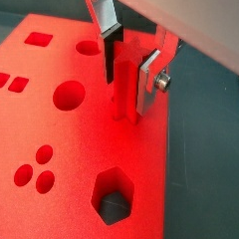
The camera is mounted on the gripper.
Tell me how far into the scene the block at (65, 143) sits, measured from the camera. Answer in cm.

14.6 cm, roughly.

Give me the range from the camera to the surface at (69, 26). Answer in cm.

The depth is 24.0 cm.

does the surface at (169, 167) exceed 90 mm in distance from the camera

yes

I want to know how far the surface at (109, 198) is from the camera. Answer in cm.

Its depth is about 17.4 cm.

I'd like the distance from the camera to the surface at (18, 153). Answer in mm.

Close to 140 mm.

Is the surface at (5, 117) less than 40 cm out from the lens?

yes

